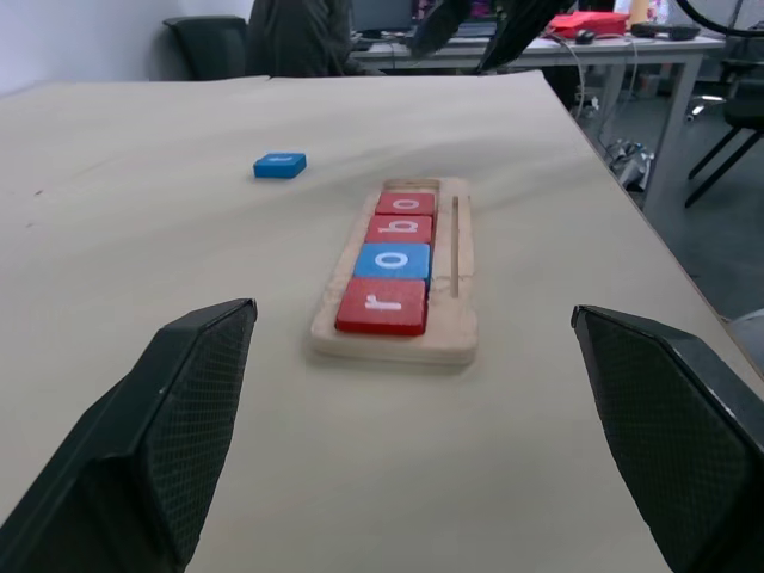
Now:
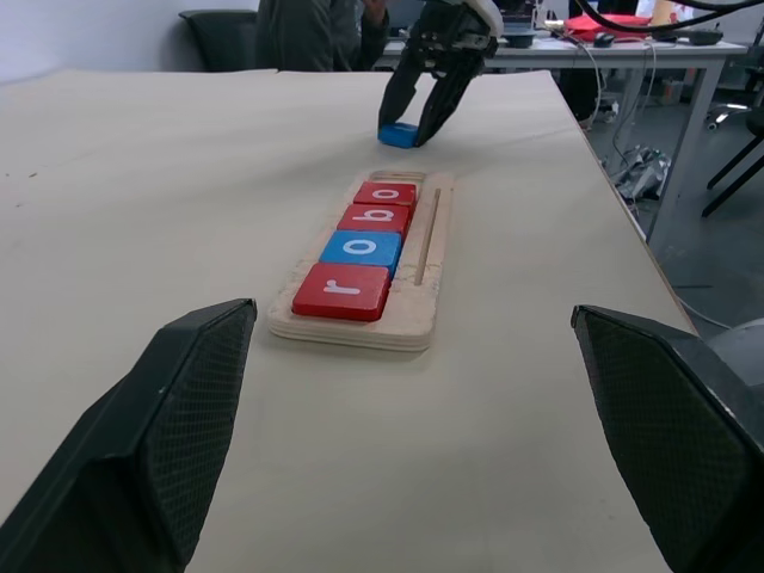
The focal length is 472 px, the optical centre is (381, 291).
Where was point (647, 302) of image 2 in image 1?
[676, 305]
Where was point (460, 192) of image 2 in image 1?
[475, 199]
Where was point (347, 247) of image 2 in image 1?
[379, 260]
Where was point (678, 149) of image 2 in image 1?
[661, 143]
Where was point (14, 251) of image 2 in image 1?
[35, 275]
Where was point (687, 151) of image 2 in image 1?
[670, 144]
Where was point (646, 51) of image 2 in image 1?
[627, 48]
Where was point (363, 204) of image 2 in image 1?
[386, 215]
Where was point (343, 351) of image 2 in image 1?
[390, 367]
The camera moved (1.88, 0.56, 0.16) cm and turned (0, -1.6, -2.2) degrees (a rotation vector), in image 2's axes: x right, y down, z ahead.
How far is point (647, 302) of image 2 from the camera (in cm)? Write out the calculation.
In image 1: (676, 305)
Lens distortion: small
Corrected for the turn = (676, 305) rotated by (0, 1.6, 2.2) degrees = (694, 317)
Disparity in x = 694 - 647 = 47 px
Pixels from centre = 694 - 381 = 313 px
Depth = (focal length * move right - pixels from centre * move ahead) / disparity = (472 * 1.88 - 313 * 0.16) / 47 = (887.36 - 50.08) / 47 = 837.28 / 47 = 17.8 cm
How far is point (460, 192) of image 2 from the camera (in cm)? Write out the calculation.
In image 1: (475, 199)
Lens distortion: small
Corrected for the turn = (475, 199) rotated by (0, 1.6, 2.2) degrees = (492, 202)
Disparity in x = 492 - 460 = 32 px
Pixels from centre = 492 - 381 = 111 px
Depth = (focal length * move right - pixels from centre * move ahead) / disparity = (472 * 1.88 - 111 * 0.16) / 32 = (887.36 - 17.76) / 32 = 869.6 / 32 = 27.2 cm
